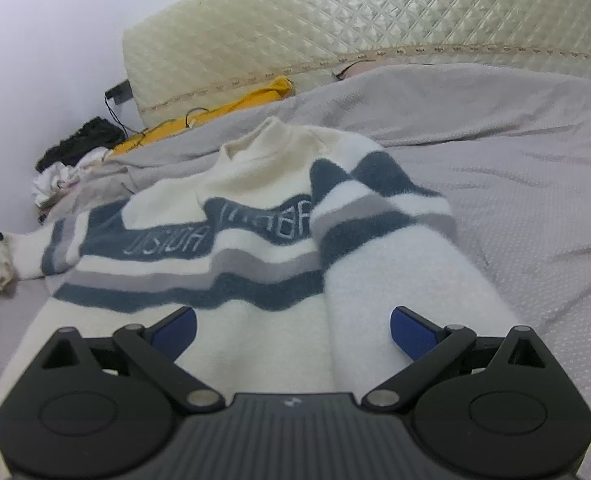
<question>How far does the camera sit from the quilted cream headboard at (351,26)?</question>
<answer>70.3 centimetres</answer>
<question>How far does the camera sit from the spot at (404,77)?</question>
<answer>51.5 centimetres</answer>
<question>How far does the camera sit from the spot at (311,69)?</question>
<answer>79.9 centimetres</answer>
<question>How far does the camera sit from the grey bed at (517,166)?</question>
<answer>34.4 centimetres</answer>
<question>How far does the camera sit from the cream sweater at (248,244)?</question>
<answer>29.7 centimetres</answer>
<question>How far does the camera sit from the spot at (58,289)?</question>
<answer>32.6 centimetres</answer>
